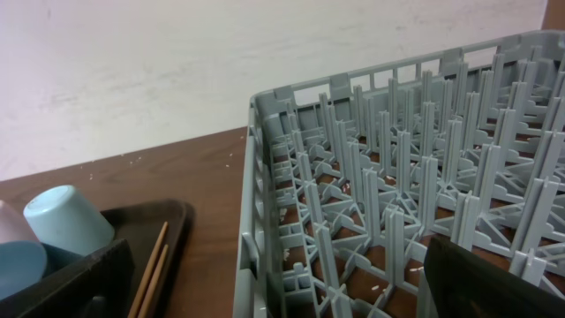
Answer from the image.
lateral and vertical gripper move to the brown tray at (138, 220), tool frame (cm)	left 20.4 / down 17.8
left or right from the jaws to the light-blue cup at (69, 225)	left
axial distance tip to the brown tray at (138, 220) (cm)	25.9
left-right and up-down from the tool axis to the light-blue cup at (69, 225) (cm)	left 25.3 / down 14.3
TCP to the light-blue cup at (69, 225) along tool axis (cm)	20.1
